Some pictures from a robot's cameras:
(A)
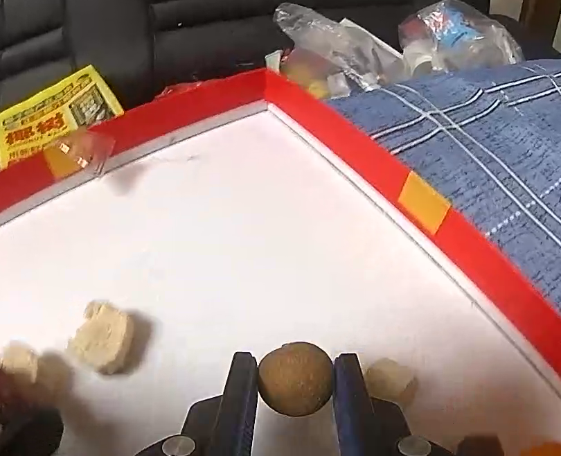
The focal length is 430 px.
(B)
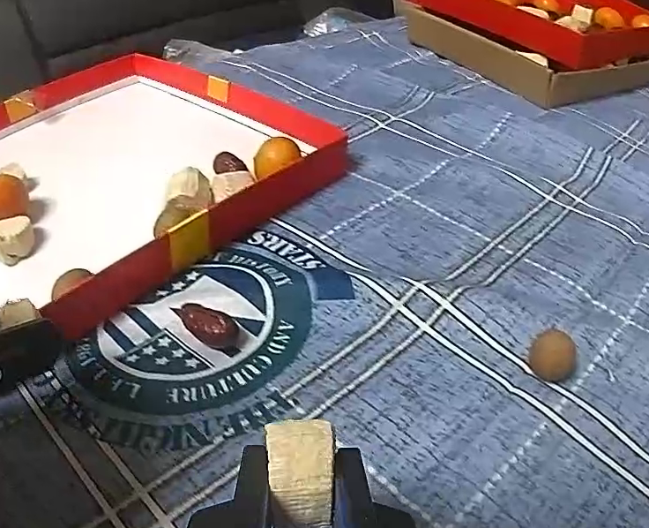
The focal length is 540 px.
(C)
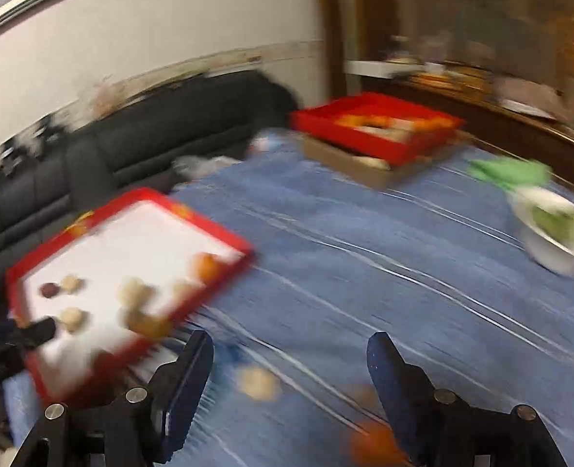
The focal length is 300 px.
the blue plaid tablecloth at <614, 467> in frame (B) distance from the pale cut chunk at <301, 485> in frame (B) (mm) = 152
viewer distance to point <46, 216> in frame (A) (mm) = 197
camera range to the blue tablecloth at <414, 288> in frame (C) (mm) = 268
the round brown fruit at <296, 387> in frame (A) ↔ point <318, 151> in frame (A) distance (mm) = 148
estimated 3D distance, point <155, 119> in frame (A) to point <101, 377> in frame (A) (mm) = 137
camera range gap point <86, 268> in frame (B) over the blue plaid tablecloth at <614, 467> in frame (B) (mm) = 66
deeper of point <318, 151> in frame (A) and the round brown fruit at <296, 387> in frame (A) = point <318, 151> in frame (A)
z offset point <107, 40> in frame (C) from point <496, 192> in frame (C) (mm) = 558
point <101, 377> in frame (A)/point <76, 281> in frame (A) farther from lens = point <76, 281> in frame (A)
